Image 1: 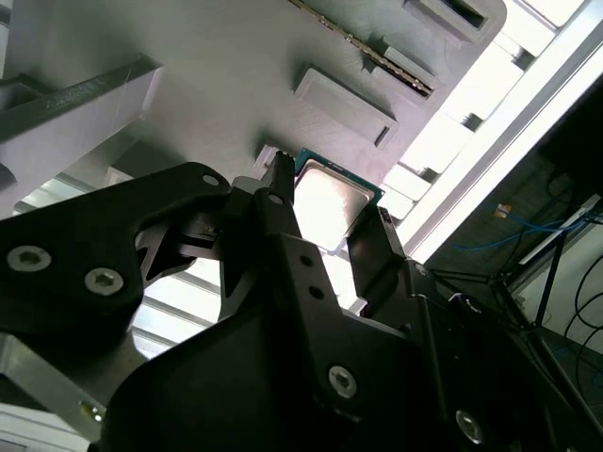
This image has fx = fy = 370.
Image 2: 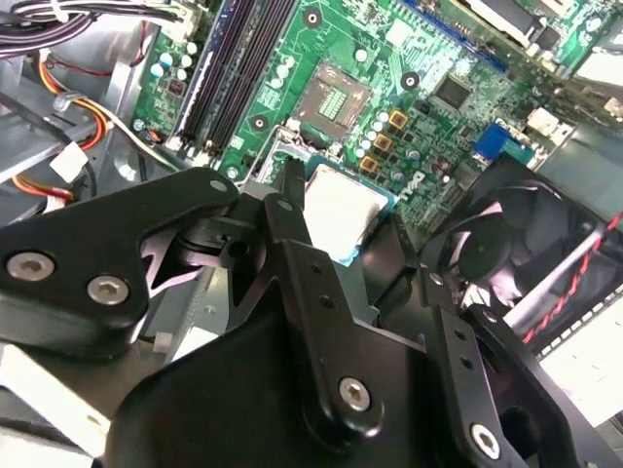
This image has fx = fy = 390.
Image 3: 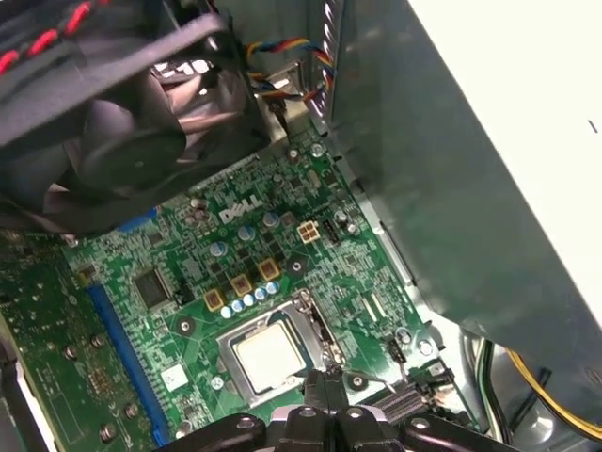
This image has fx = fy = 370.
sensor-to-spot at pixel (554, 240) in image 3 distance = 79 mm
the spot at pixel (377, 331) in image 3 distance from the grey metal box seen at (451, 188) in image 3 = 127 mm
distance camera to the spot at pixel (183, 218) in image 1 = 103 mm
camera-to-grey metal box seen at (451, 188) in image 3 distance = 112 mm
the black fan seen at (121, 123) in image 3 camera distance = 112 mm
